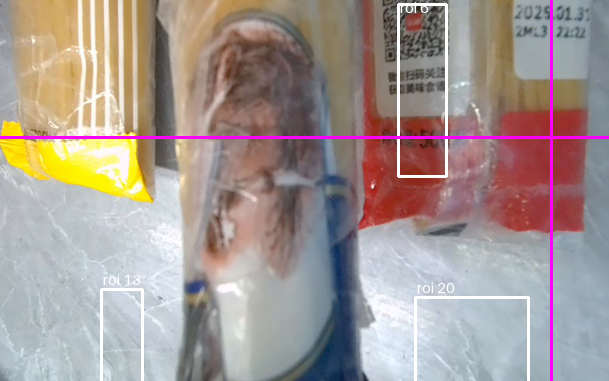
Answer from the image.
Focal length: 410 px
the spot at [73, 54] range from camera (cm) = 16.6
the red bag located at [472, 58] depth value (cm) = 13.6
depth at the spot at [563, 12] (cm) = 13.6
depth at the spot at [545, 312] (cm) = 18.1
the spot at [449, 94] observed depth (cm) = 13.9
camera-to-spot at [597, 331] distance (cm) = 17.8
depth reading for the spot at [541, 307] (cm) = 18.1
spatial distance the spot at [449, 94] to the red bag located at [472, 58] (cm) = 1.3
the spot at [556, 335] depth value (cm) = 18.2
